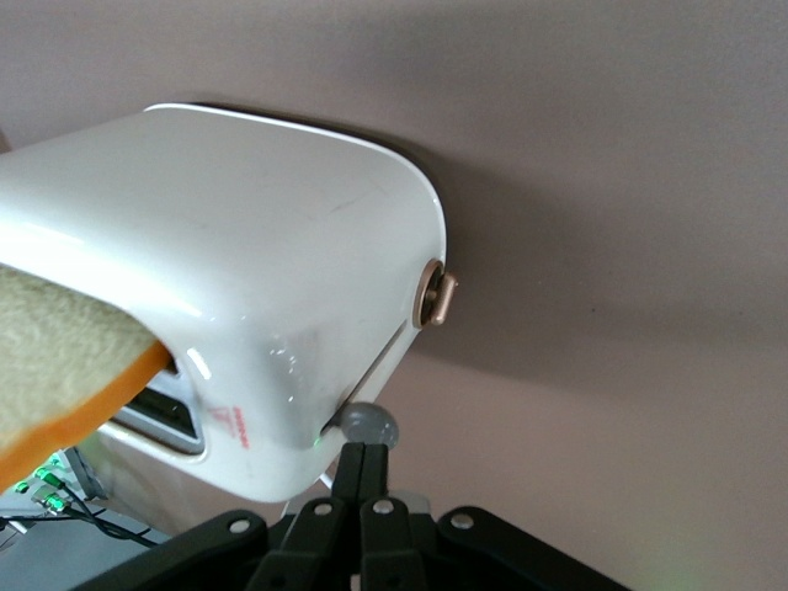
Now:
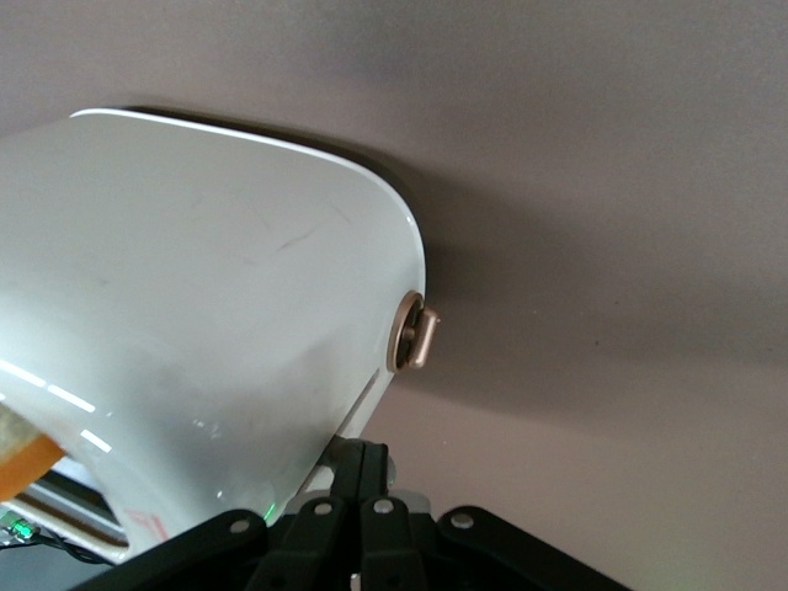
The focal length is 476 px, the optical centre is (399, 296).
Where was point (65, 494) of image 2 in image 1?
[149, 412]
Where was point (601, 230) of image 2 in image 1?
[596, 209]
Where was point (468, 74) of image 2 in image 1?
[486, 76]
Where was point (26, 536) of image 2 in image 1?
[59, 509]
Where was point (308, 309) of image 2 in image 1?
[356, 258]
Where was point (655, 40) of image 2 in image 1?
[638, 49]
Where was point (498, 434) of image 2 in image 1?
[506, 397]
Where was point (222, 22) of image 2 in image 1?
[280, 32]
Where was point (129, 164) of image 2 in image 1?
[205, 146]
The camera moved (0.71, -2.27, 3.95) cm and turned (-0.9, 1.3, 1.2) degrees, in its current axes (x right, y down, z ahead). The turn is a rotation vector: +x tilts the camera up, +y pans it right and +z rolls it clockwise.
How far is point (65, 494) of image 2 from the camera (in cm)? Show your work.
Same point in image 1: (149, 412)
Lens distortion: small
With the camera's turn undone = (149, 412) rotated by (0.9, -1.3, -1.2) degrees = (138, 411)
Disparity in y = 411 - 494 = -83 px
Pixels from centre = 411 - 296 = 115 px
Depth = (focal length · move down - pixels from centre · move ahead) / disparity = (476 · (-2.27) - 115 · 3.95) / (-83) = (-1080.52 - 454.25) / (-83) = -1534.77 / (-83) = 18.5 cm
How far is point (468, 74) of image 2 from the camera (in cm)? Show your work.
Same point in image 1: (486, 76)
Lens distortion: small
With the camera's turn undone = (486, 76) rotated by (0.9, -1.3, -1.2) degrees = (471, 66)
Disparity in y = 66 - 74 = -8 px, too small to triangulate
Depth ≈ 19.2 cm
